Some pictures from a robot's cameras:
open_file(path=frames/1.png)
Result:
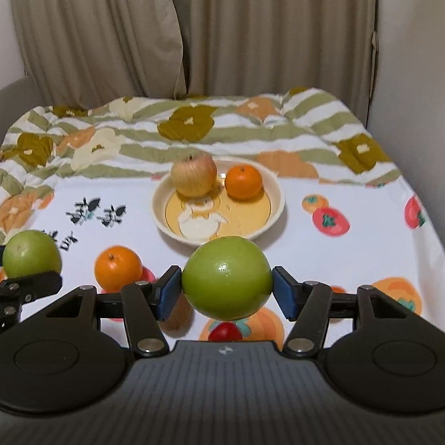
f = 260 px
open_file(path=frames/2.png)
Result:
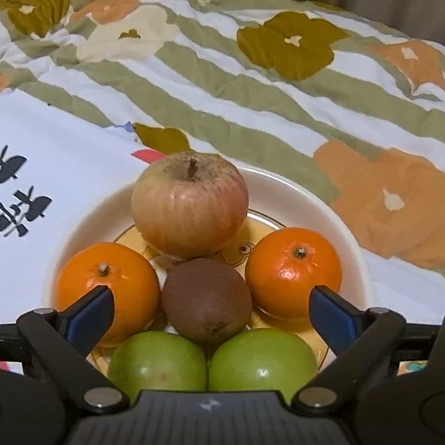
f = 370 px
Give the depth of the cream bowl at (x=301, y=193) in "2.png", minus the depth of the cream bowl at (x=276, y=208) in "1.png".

-4.3 inches

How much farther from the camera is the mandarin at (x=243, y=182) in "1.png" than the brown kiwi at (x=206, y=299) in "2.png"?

7.9 inches

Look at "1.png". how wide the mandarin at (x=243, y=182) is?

approx. 2.3 inches

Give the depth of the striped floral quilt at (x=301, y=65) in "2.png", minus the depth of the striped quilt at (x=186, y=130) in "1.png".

-10.4 inches

